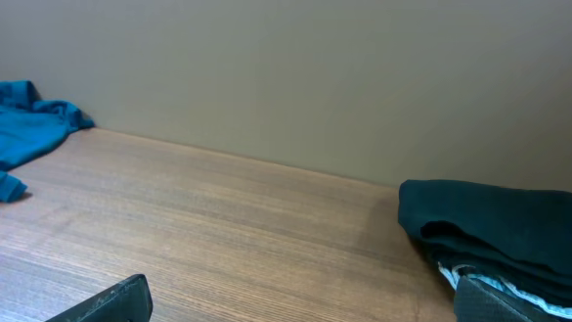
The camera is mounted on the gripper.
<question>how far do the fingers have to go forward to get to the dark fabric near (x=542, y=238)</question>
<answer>about 23.5 centimetres</answer>
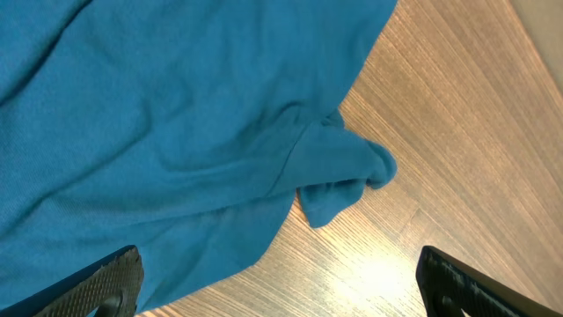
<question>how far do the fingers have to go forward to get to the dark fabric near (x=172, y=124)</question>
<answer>about 12.8 centimetres</answer>
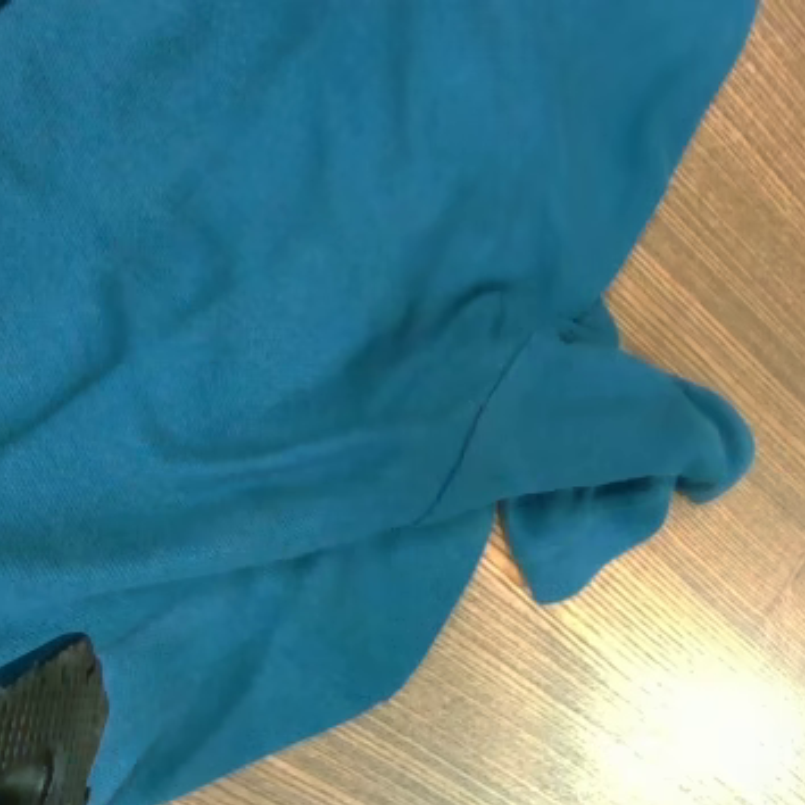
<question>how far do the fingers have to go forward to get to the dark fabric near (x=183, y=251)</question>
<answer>about 13.4 centimetres</answer>
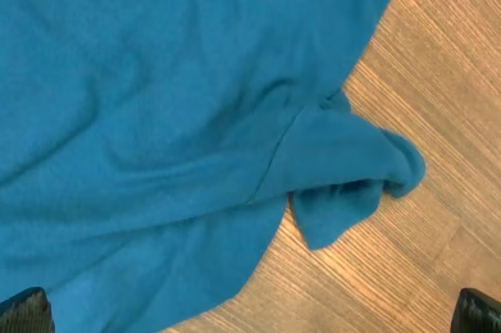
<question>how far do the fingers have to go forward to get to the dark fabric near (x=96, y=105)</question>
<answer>about 14.8 centimetres</answer>
